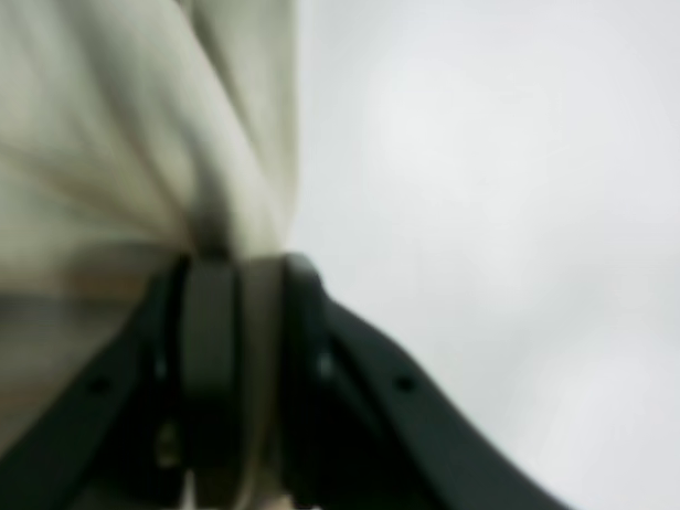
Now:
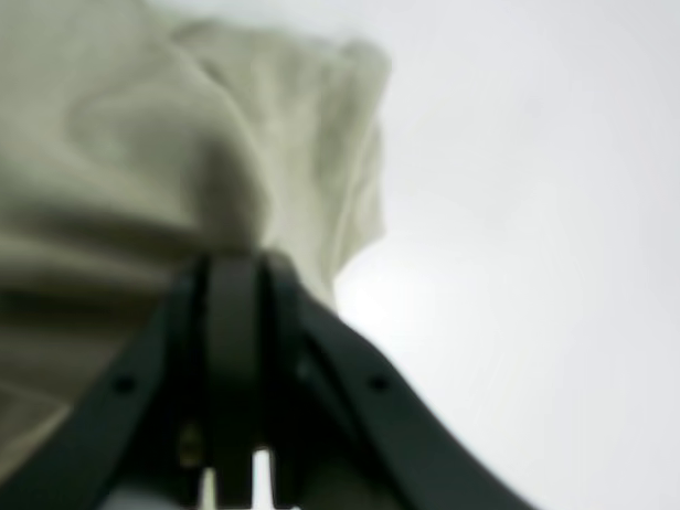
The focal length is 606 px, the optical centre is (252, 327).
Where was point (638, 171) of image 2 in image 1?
out of view
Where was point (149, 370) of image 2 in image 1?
on the gripper
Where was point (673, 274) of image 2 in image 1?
out of view
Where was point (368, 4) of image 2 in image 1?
out of view
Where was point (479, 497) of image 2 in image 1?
on the gripper
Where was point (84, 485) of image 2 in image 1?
on the gripper
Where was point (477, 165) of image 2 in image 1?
out of view
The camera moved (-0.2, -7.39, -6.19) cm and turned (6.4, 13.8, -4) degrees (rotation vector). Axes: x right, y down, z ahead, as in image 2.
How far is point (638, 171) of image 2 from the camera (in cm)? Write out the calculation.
In image 1: out of view, so can't triangulate
Estimated depth ≈ 21.9 cm
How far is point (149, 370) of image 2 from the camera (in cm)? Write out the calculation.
In image 1: it moves with the camera, so can't triangulate
Estimated depth ≈ 8.7 cm
